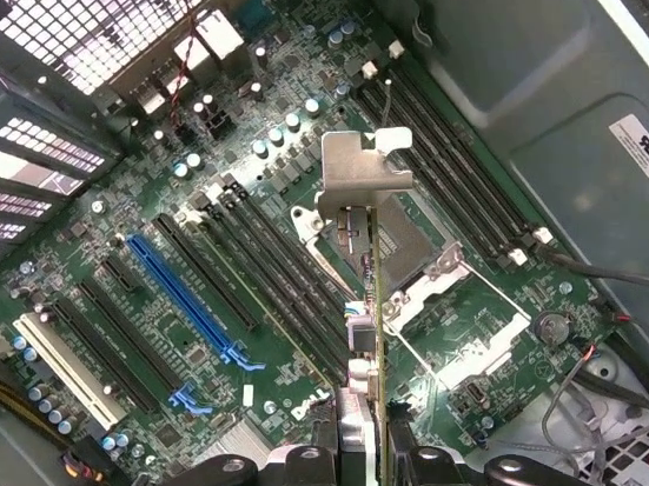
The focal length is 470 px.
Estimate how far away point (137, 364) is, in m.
0.29
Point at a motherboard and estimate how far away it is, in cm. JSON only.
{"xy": [173, 317], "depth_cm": 29.0}
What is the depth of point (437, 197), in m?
0.29
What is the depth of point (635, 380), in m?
0.32
